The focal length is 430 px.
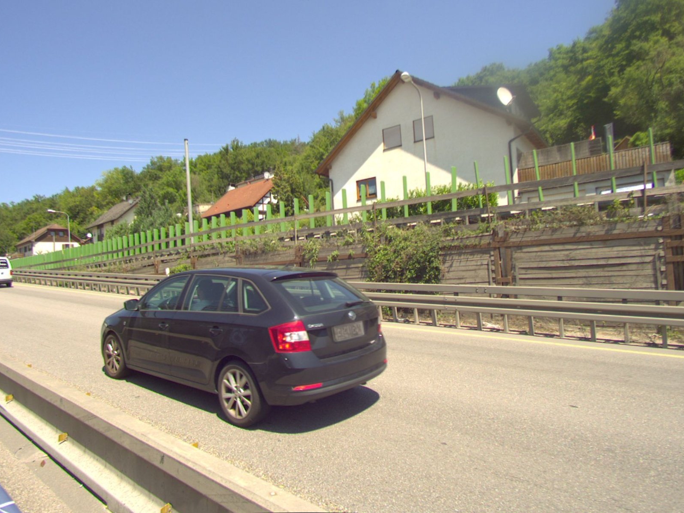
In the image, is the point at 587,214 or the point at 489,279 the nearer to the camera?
the point at 587,214

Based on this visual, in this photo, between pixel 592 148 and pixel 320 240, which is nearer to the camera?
pixel 320 240

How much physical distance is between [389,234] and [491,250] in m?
2.67

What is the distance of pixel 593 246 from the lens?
8.89 meters

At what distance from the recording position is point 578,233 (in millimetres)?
9063

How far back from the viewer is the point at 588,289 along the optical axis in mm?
8005

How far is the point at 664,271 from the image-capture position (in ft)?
26.9

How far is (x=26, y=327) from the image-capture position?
32.5 feet

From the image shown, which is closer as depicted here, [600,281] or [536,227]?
[600,281]

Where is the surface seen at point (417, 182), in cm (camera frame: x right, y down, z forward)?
(434, -422, 2535)

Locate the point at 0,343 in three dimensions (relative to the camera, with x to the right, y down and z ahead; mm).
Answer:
(-6688, 1655, 7870)

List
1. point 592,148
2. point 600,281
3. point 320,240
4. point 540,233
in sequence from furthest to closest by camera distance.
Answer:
point 592,148, point 320,240, point 540,233, point 600,281

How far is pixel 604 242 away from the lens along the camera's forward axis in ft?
28.8

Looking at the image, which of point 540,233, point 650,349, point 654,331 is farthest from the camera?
point 540,233

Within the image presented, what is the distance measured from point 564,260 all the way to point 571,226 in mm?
729

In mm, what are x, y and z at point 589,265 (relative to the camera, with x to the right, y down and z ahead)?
(4930, 176, 8941)

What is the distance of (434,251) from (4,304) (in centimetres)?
1645

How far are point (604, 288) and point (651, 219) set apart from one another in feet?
4.83

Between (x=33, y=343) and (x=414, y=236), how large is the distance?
29.3 feet

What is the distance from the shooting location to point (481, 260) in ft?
33.7

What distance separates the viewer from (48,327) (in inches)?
390

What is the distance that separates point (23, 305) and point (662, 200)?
19640mm

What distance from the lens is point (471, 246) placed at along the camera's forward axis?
34.0ft
